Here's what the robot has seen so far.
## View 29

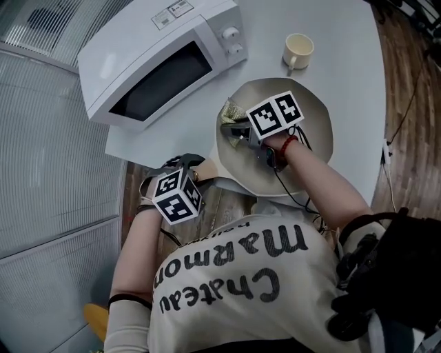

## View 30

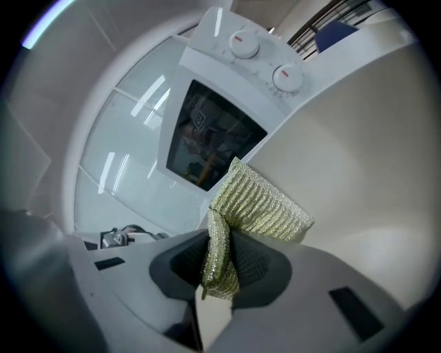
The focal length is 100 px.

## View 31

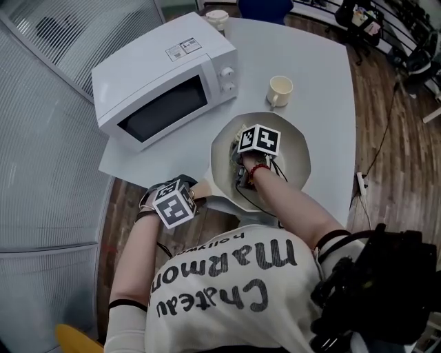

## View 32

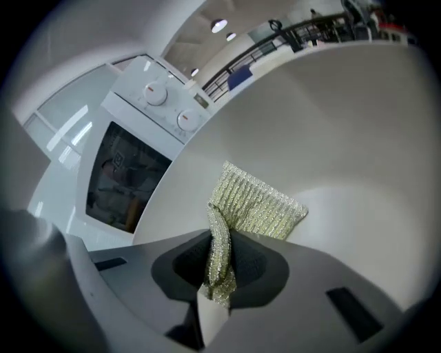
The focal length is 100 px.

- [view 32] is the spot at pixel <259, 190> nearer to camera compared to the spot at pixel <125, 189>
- yes
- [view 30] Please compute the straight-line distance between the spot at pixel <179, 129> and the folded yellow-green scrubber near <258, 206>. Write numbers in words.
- twenty-two centimetres
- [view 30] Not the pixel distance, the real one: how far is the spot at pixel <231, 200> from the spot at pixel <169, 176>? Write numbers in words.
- thirty-one centimetres
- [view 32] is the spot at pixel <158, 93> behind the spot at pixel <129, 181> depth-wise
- no
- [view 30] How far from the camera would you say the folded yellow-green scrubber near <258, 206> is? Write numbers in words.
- eleven centimetres
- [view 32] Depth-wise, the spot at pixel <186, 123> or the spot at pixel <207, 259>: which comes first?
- the spot at pixel <207, 259>
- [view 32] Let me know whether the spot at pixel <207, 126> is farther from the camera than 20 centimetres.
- no
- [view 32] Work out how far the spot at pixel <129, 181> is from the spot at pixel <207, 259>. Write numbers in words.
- twenty-two centimetres
